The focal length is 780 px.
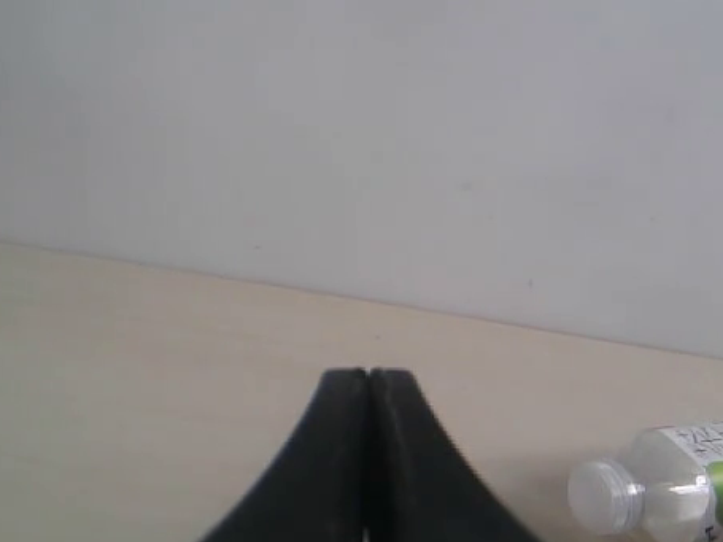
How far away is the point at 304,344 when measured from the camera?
62.9 centimetres

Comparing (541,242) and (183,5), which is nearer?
(183,5)

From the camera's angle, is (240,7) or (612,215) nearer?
(240,7)

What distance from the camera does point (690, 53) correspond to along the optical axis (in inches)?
25.15

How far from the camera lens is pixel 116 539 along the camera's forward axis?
0.411m

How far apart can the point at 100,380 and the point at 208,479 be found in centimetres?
11.9

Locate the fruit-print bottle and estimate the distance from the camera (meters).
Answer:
(714, 472), 0.462 meters

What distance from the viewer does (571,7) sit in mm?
619

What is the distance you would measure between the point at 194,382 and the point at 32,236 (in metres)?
0.247

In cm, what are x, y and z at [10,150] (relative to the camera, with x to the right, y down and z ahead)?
(-29.4, -10.2, 65.7)

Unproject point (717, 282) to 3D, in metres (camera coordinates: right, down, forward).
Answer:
(0.332, 0.010, 0.734)

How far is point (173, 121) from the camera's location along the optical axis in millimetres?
650

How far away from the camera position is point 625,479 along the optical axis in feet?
1.490

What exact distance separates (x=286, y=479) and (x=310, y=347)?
542 millimetres

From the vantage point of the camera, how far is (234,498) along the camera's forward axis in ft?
1.492

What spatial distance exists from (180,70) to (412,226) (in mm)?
239

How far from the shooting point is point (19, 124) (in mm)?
648
